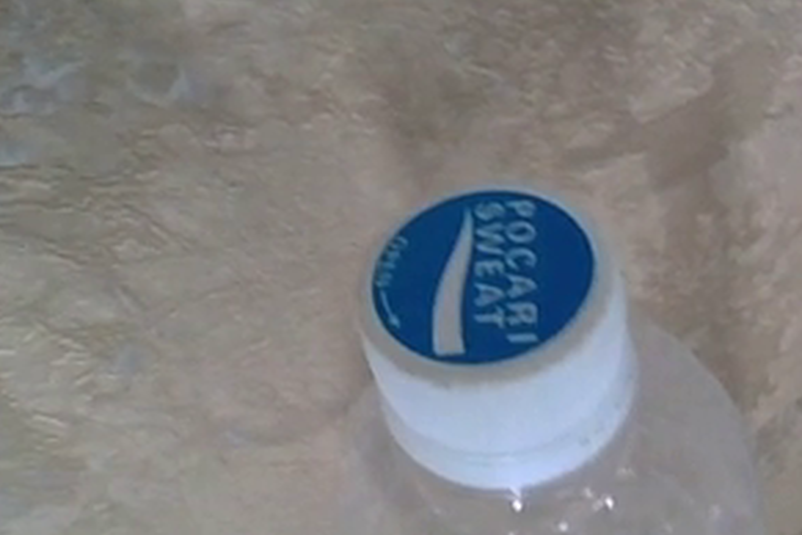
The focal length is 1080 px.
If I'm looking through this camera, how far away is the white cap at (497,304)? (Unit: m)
0.115
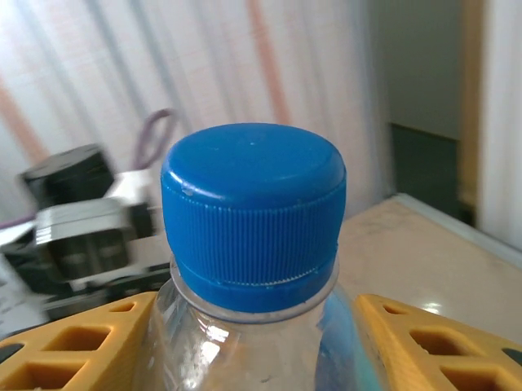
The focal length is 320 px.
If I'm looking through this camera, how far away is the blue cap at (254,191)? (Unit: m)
0.062
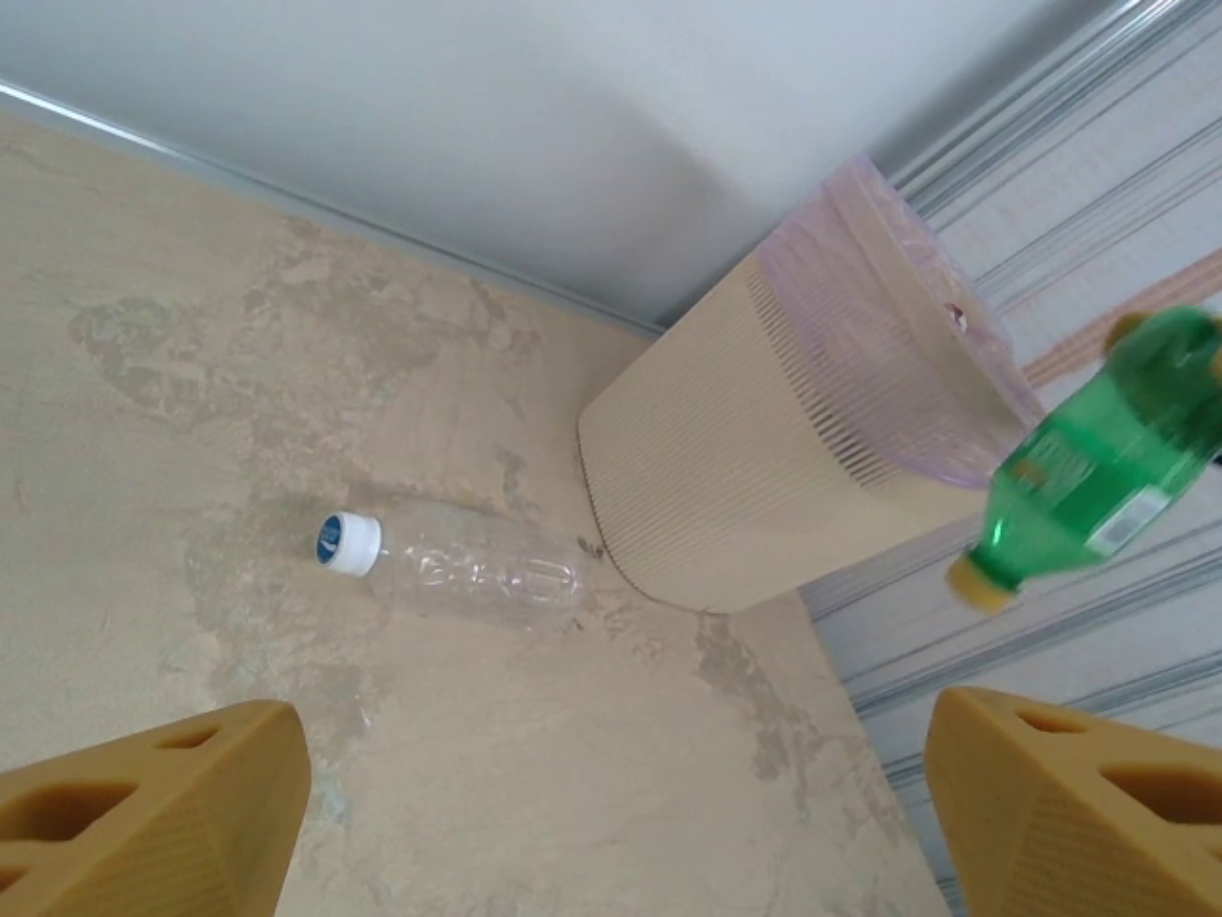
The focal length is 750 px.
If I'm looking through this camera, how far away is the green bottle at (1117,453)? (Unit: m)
0.320
